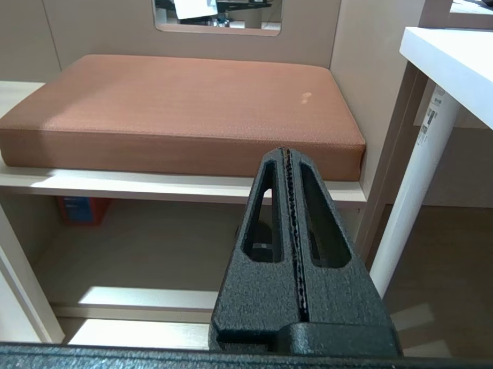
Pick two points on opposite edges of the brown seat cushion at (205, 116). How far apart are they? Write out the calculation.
True size ≈ 64.1 cm
Edge pixels: (13, 108), (355, 123)
Size in pixels = √((355 − 13)² + (123 − 108)²) = 342 px
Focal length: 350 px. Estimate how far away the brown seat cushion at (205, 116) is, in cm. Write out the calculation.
Distance = focal length × true size ÷ size in pixels = 350 × 64.1 ÷ 342 = 65.6 cm
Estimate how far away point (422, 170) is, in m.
0.484
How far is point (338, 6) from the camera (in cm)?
86.4
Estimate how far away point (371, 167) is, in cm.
59.4
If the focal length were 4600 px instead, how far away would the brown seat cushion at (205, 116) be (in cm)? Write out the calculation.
Distance = focal length × true size ÷ size in pixels = 4600 × 64.1 ÷ 342 = 862.2 cm
